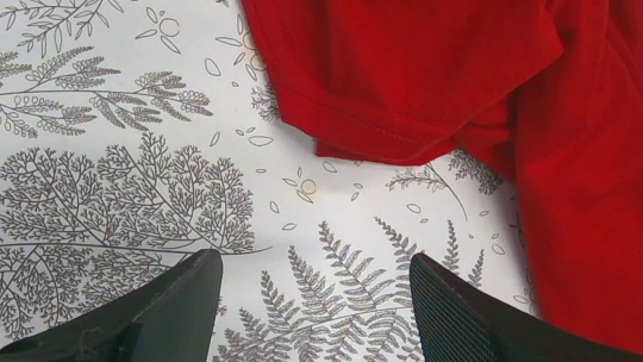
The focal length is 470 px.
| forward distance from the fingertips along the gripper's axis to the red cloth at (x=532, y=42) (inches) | 2.9 |
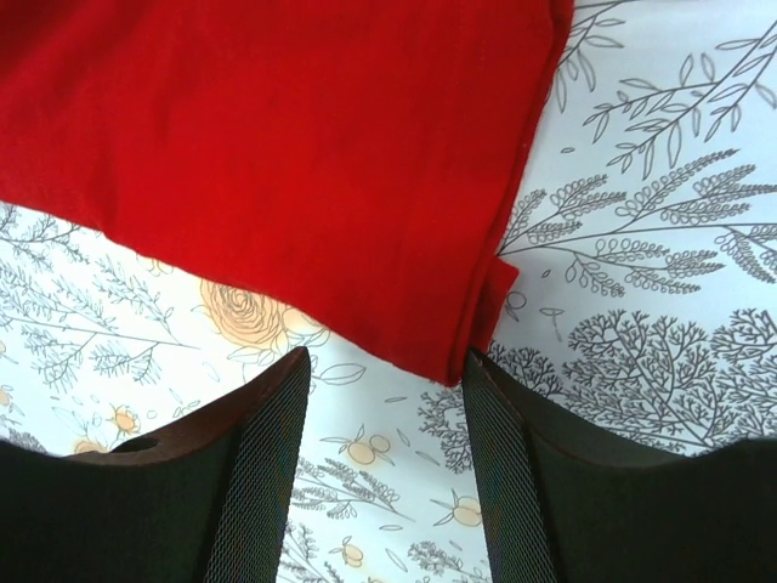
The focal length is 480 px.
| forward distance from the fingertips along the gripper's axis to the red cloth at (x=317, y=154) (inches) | 1.9 |
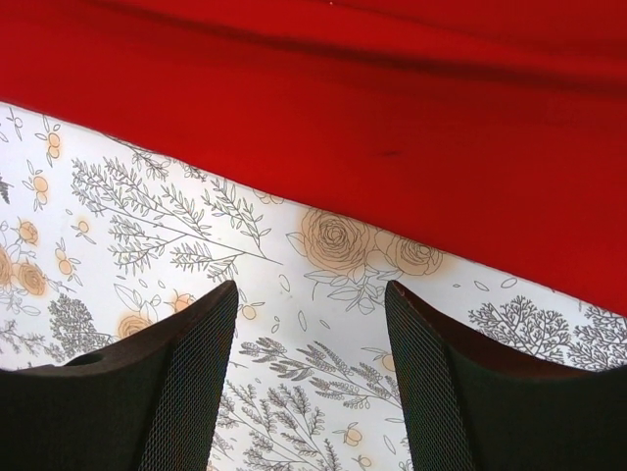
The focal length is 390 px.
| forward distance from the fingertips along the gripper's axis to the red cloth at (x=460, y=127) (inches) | 2.4 |
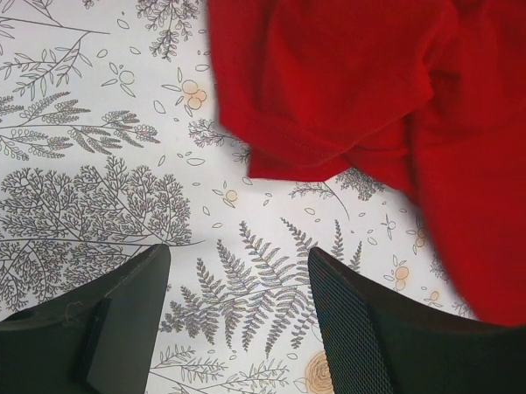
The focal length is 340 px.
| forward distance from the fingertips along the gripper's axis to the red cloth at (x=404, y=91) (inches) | 3.5 |
